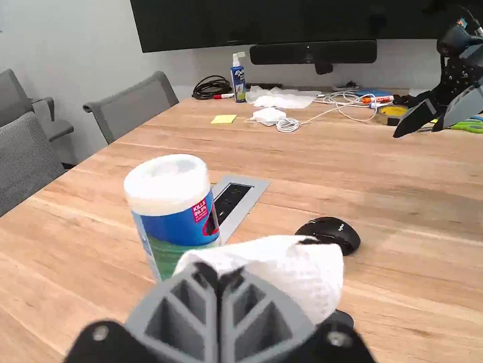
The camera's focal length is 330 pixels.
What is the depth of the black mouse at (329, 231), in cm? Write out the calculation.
Physical span ≈ 8.9 cm
Endpoints: (308, 222), (359, 244)
Span in pixels = √((359 - 308)² + (244 - 222)²) = 56 px
Depth = focal length · physical span / span in pixels = 330 · 8.9 / 56 = 52.4 cm
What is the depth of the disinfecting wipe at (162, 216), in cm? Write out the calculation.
Physical span ≈ 9.8 cm
Endpoints: (136, 226), (212, 200)
Span in pixels = √((212 - 136)² + (226 - 200)²) = 80 px
Depth = focal length · physical span / span in pixels = 330 · 9.8 / 80 = 40.4 cm
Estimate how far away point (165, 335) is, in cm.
8.9
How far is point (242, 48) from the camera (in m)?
1.415
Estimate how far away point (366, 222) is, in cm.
58.9
